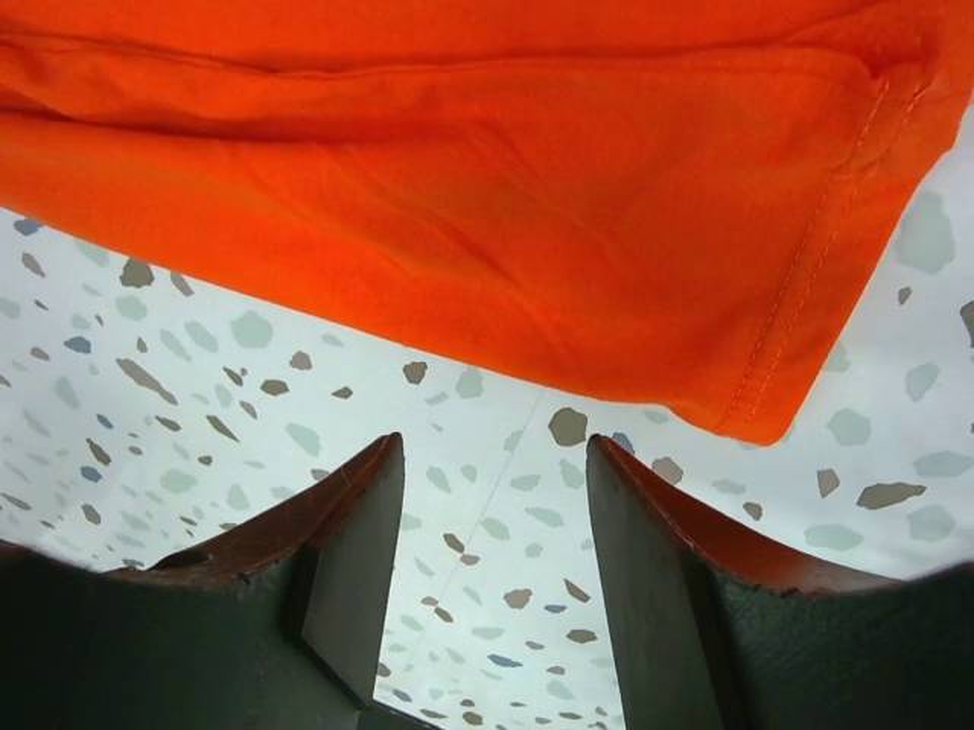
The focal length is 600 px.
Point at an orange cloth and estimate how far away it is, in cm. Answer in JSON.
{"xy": [606, 198], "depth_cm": 16.1}
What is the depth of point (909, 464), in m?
0.194
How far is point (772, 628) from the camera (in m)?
0.050
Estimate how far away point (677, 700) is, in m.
0.074
